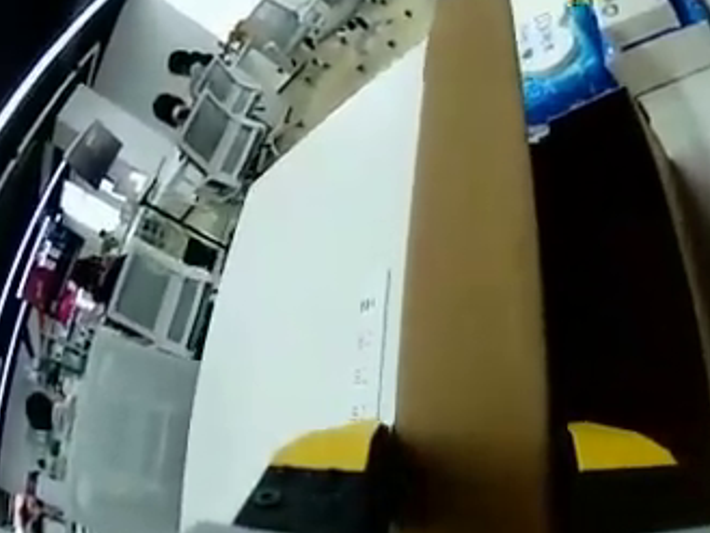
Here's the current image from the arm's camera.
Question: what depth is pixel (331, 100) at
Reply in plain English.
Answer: The z-distance from the camera to pixel (331, 100) is 3.591 meters.

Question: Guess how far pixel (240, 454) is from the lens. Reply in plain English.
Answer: Pixel (240, 454) appears at a camera distance of 0.653 meters.

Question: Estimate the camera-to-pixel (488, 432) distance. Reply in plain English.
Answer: From the viewpoint of this photo, pixel (488, 432) is 0.106 meters away.

